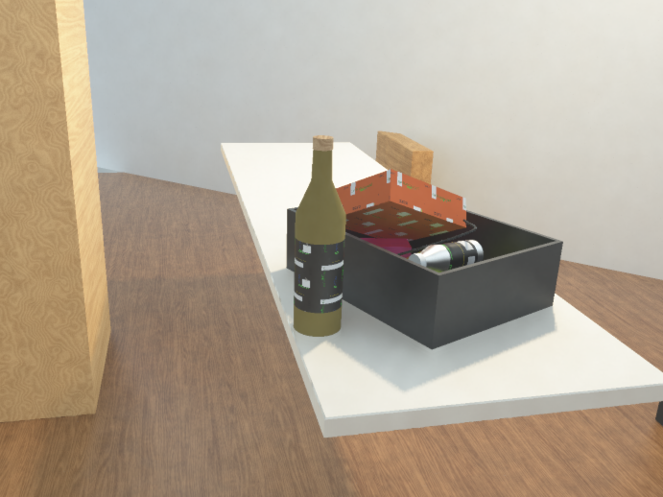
<question>Quick one: depth of the bottle at (449, 255) (cm)? Just the number.</question>
<answer>109.3</answer>
<question>Quick one: depth of the box at (400, 207) (cm)? Just the number.</question>
<answer>113.3</answer>
<question>Quick one: depth of the point at (496, 226) (cm)? Just the number.</question>
<answer>122.1</answer>
<question>Quick one: depth of the point at (473, 327) (cm)? Just the number.</question>
<answer>103.4</answer>
